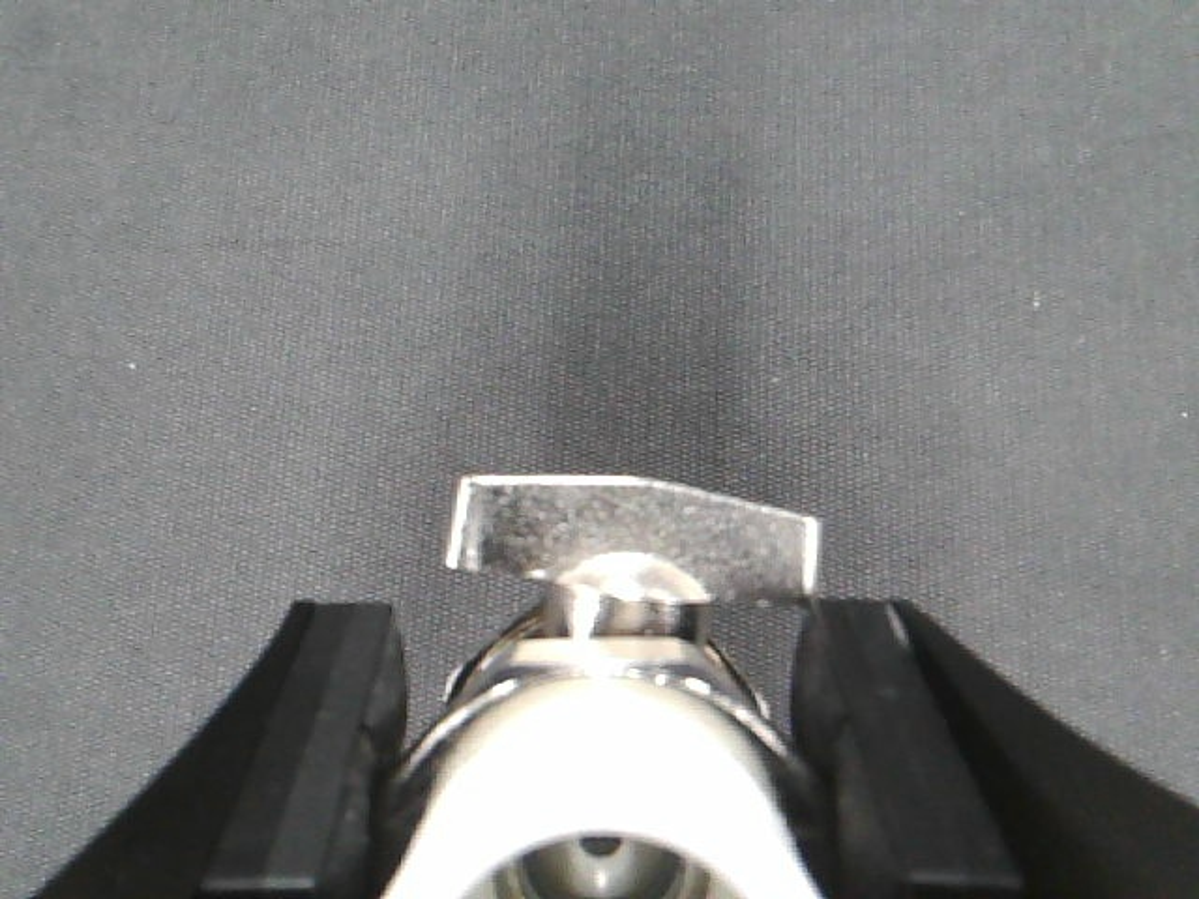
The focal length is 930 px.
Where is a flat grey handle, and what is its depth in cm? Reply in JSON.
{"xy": [636, 540], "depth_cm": 10.8}
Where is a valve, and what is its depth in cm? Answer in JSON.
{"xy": [600, 751], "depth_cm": 8.5}
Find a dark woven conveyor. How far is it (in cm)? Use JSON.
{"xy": [600, 225], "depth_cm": 28.8}
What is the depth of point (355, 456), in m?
0.277
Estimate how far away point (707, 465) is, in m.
0.266
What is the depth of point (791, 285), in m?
0.276
